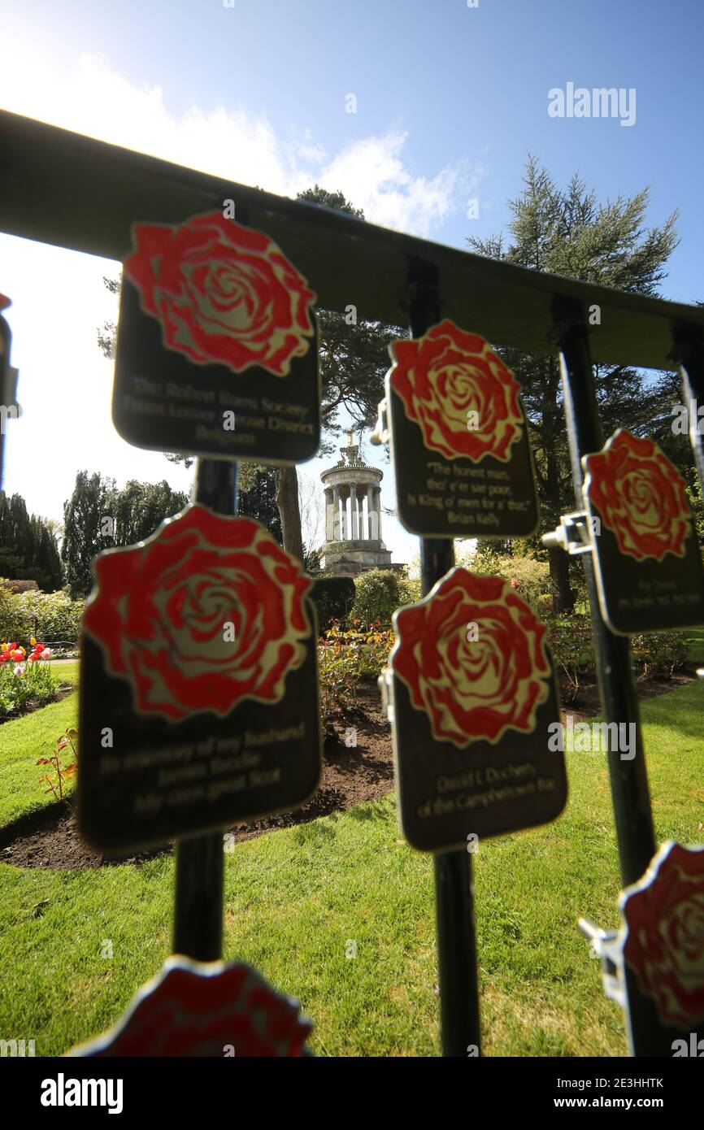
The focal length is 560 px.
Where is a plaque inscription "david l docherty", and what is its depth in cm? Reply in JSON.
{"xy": [474, 715], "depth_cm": 25.9}
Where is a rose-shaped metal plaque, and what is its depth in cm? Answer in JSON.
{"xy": [197, 681], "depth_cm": 21.4}
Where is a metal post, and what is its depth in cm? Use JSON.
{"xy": [446, 863], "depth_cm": 25.7}
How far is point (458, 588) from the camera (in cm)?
26.4
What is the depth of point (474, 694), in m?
0.26
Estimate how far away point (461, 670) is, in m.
0.26
